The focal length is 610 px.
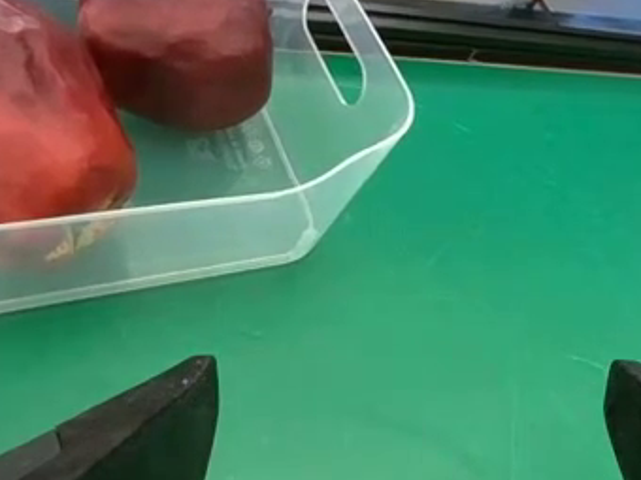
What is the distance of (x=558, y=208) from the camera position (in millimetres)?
354

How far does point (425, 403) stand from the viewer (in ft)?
0.83

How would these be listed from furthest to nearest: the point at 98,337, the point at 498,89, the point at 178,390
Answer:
the point at 498,89 → the point at 98,337 → the point at 178,390

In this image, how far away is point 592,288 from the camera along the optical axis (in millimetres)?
325

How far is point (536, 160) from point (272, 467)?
250 mm

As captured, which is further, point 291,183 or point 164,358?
point 291,183

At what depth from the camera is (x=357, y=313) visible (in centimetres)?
27.1

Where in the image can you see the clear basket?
[108,221]

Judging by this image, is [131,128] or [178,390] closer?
[178,390]

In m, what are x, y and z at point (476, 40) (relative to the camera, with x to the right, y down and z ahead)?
(0.102, -0.131, 0.407)

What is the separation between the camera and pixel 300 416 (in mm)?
235

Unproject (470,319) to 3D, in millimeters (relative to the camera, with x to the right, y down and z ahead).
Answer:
(72, 38, 288)

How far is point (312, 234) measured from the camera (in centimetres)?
26.0

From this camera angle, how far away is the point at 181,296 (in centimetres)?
25.1

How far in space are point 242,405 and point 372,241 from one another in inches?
4.18

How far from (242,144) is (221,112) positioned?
0.114 feet

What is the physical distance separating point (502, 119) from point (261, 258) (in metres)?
0.20

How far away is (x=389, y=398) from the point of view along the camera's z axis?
25.1cm
